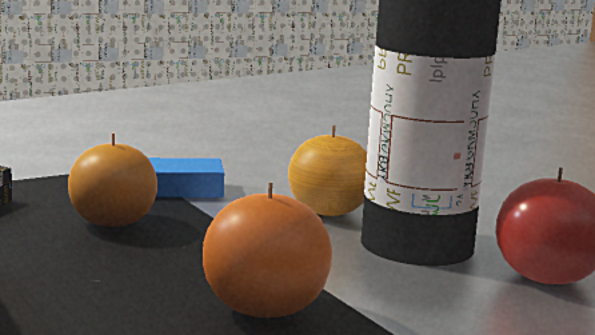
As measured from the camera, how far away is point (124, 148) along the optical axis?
728mm

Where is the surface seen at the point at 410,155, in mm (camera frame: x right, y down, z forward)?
(81, -9, 683)

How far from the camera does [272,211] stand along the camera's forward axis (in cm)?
57.2

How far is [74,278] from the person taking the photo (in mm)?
640

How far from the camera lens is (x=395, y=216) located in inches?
27.52

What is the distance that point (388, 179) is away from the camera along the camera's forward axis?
0.70 metres

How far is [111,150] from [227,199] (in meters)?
0.14

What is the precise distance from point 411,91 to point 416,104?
1.0 centimetres

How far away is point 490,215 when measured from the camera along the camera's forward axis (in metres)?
0.82

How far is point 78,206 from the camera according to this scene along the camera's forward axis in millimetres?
720

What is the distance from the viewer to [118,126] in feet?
3.48

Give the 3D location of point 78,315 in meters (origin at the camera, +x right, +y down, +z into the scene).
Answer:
(-0.136, 0.092, 0.585)

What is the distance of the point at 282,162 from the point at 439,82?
31.6 centimetres

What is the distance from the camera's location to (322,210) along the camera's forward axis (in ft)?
2.56

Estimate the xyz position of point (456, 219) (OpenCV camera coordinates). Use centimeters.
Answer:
(11.7, 3.8, 69.8)
